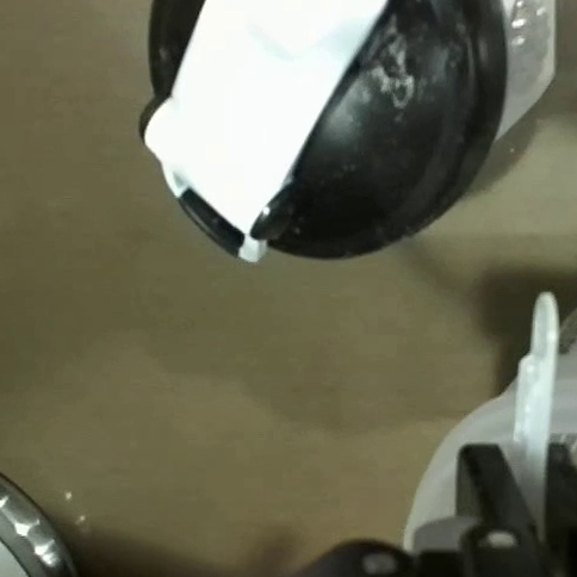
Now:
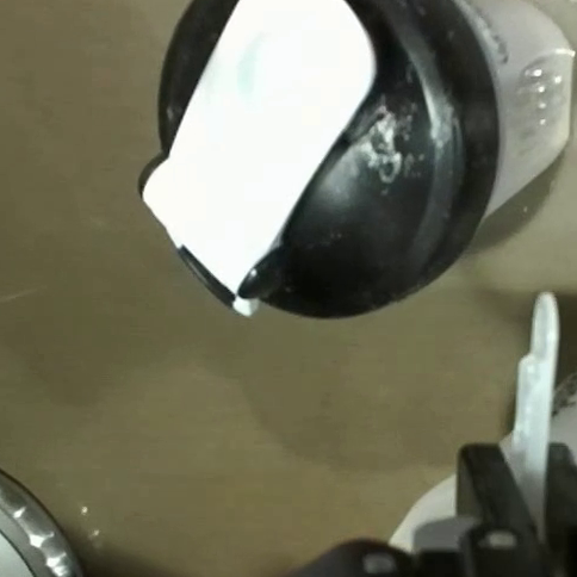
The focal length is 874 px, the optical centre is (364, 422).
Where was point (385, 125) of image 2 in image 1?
[397, 47]
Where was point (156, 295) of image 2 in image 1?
[134, 266]
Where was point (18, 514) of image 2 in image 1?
[1, 504]
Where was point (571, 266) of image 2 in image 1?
[561, 206]
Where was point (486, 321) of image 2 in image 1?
[477, 268]
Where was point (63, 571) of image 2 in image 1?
[52, 559]
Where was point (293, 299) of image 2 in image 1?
[302, 241]
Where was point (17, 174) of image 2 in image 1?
out of view
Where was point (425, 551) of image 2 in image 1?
on the gripper
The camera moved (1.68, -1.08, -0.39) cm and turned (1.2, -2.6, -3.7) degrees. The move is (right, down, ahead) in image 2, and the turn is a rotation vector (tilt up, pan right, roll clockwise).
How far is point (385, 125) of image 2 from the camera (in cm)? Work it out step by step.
In image 1: (397, 47)
Lens distortion: small
Without the rotation = (397, 47) rotated by (-1.2, 2.6, 3.7) degrees = (460, 71)
Shift in x = 460 - 385 = 75 px
Pixels from centre = 460 - 364 = 96 px
Depth = (focal length * move right - pixels from centre * move ahead) / shift = (874 * 1.68 - 96 * (-0.39)) / 75 = (1468.32 - (-37.44)) / 75 = 1505.76 / 75 = 20.1 cm
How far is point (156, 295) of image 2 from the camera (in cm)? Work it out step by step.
In image 1: (134, 266)
Lens distortion: small
Without the rotation = (134, 266) rotated by (-1.2, 2.6, 3.7) degrees = (186, 273)
Shift in x = 186 - 156 = 30 px
Pixels from centre = 186 - 364 = -178 px
Depth = (focal length * move right - pixels from centre * move ahead) / shift = (874 * 1.68 - (-178) * (-0.39)) / 30 = (1468.32 - 69.42) / 30 = 1398.9 / 30 = 46.6 cm
